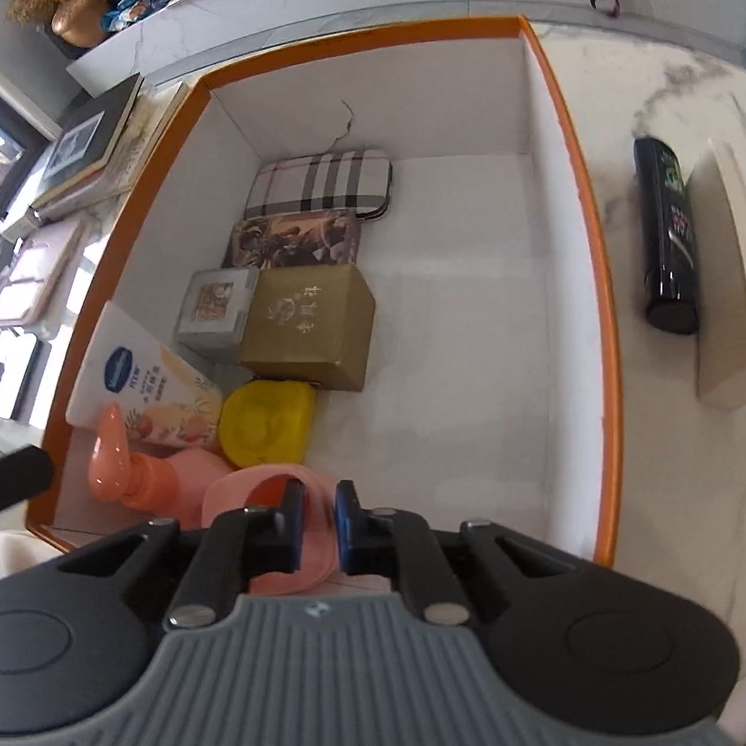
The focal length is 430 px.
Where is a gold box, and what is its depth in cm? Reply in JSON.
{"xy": [310, 318], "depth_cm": 21.0}
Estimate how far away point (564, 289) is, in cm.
17.0
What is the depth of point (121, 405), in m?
0.180
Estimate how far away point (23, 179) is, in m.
1.769
